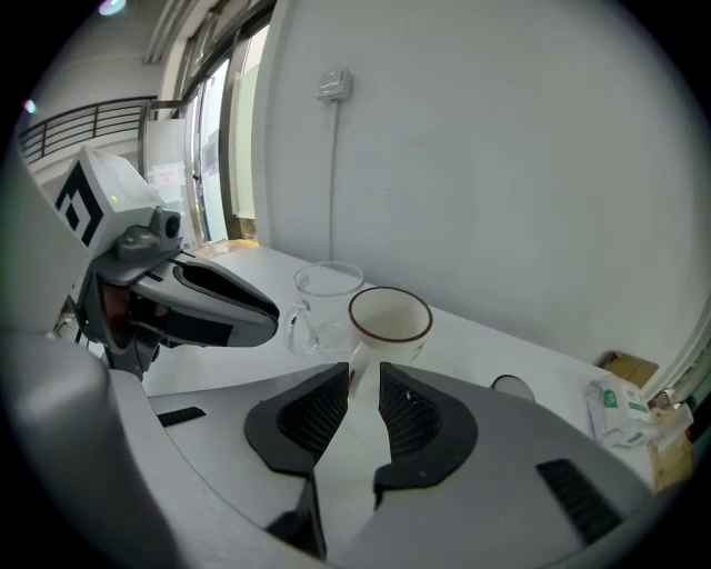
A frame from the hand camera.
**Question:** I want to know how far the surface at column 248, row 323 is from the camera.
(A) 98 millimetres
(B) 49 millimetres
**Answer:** (A)

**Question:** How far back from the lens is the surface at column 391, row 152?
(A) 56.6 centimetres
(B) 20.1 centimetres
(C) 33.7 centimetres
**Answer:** (C)

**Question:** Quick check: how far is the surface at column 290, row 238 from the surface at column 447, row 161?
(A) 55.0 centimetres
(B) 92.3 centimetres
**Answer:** (A)

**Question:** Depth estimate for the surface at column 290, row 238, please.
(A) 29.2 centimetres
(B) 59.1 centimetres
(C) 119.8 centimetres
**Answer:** (B)

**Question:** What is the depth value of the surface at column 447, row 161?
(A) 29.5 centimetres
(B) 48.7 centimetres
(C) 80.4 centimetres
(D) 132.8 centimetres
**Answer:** (A)

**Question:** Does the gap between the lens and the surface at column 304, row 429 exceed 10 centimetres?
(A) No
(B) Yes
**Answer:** (A)

